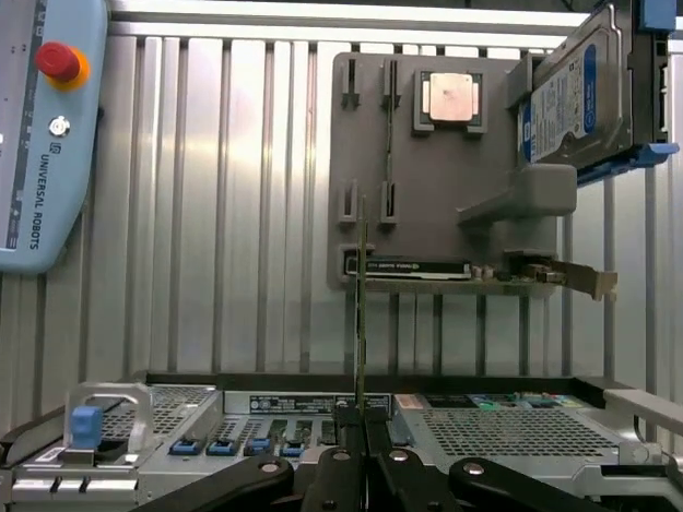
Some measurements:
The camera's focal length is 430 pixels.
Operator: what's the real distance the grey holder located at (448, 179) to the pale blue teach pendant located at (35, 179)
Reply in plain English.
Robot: The estimated distance from the pale blue teach pendant located at (35, 179) to the grey holder located at (448, 179) is 13.9 in.
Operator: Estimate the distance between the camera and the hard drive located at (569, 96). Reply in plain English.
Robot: The hard drive located at (569, 96) sits 11.9 in from the camera.
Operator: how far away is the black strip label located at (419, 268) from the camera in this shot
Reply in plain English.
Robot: The camera depth at the black strip label located at (419, 268) is 12.3 in.
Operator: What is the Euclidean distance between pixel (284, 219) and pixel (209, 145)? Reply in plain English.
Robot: In the real scene, pixel (284, 219) and pixel (209, 145) are separated by 3.8 in, point to point.
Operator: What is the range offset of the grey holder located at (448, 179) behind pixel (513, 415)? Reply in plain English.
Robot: Along the optical axis, the grey holder located at (448, 179) is offset behind pixel (513, 415) by 2.8 in.
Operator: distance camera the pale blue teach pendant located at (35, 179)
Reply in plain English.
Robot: The pale blue teach pendant located at (35, 179) has a depth from the camera of 14.0 in.
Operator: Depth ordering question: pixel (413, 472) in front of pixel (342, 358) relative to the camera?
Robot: yes
